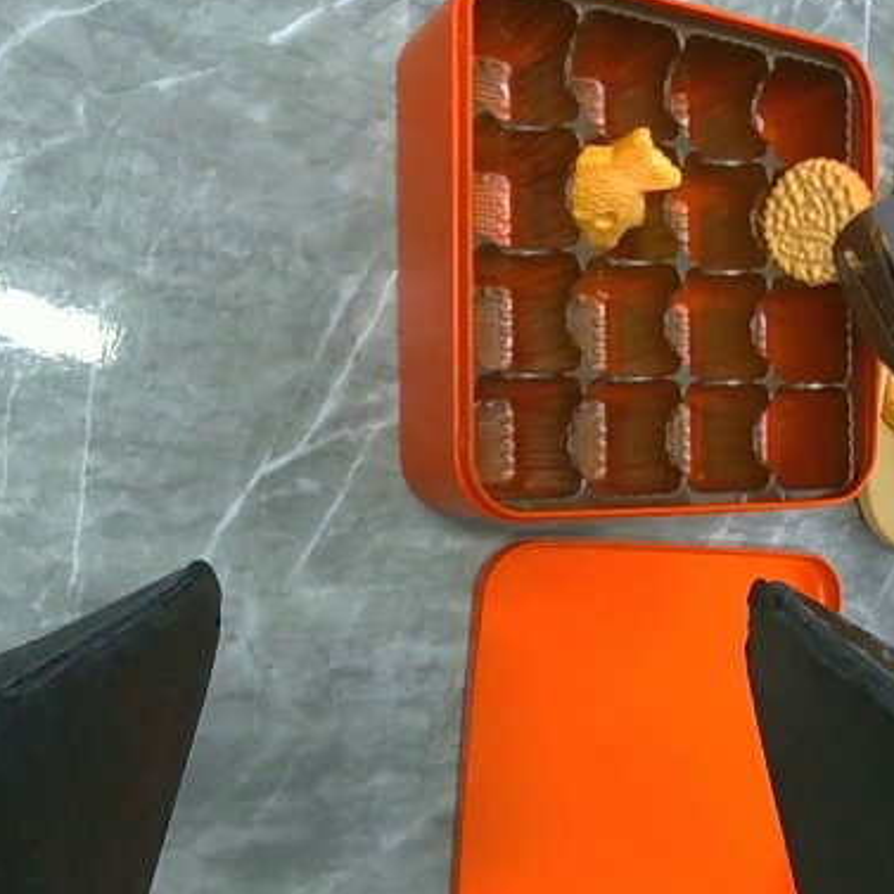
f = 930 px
jaw tip to the orange fish-shaped cookie at (617, 171) distance (cm) = 22.4
end effector approach distance the orange-red lid at (622, 859) (cm) = 4.6
camera range to the orange-red gridded box at (601, 27) (cm) = 33.1
